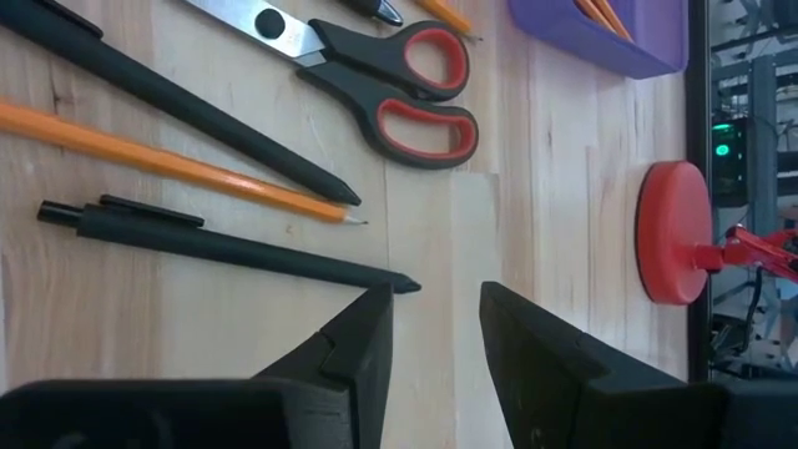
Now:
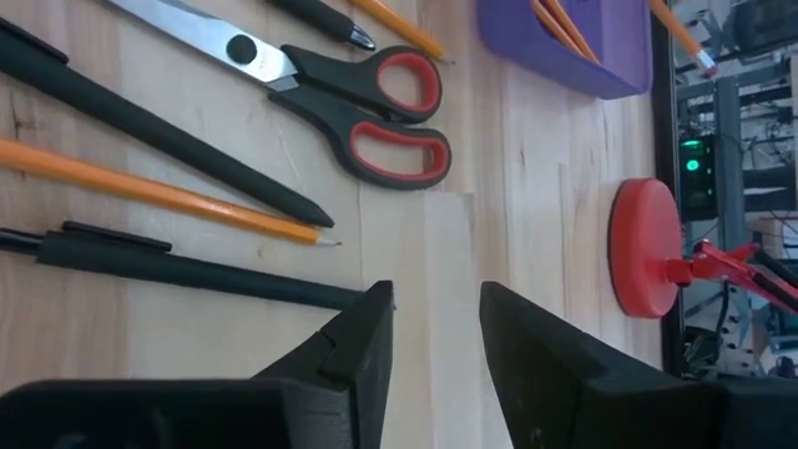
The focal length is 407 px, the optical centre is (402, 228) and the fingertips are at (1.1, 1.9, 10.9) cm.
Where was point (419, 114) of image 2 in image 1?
[446, 91]
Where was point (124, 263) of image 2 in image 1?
[157, 238]
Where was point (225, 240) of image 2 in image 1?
[254, 216]
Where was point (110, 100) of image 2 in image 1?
[143, 75]
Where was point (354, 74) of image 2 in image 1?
[381, 50]
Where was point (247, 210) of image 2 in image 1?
[275, 187]
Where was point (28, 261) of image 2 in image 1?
[69, 233]
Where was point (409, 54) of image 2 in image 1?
[437, 29]
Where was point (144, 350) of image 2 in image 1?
[176, 326]
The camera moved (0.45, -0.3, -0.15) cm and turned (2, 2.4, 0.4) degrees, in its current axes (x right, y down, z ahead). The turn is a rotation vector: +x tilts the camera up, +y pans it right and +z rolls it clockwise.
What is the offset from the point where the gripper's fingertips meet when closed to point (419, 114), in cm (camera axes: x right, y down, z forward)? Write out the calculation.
Same point in image 1: (446, 91)
Lens distortion: small
Corrected for the turn = (446, 91) rotated by (-2, -2.4, -0.4) degrees = (428, 107)
Shift in x = 428 - 419 = 9 px, too small to triangulate
Depth by eye ~ 21.0 cm
Right of the camera = (x - centre x) * depth / focal length = (419 - 402) * 21.0 / 407 = 0.9 cm
Down from the camera = (y - centre y) * depth / focal length = (114 - 228) * 21.0 / 407 = -5.9 cm
Offset = (right, down, depth) - fingertips = (0.9, -5.9, 21.0) - (1.1, 1.9, 10.9) = (-0.2, -7.8, 10.1) cm
Between the fingers? no
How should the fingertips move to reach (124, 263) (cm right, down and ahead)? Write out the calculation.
Same point in image 1: (157, 238)
Lens distortion: small, but the parallax is too slight for a reliable depth
Depth by eye ~ 12.6 cm
Right of the camera = (x - centre x) * depth / focal length = (124 - 402) * 12.6 / 407 = -8.6 cm
Down from the camera = (y - centre y) * depth / focal length = (263 - 228) * 12.6 / 407 = 1.1 cm
Offset = (right, down, depth) - fingertips = (-8.6, 1.1, 12.6) - (1.1, 1.9, 10.9) = (-9.7, -0.8, 1.7) cm
Between the fingers? no
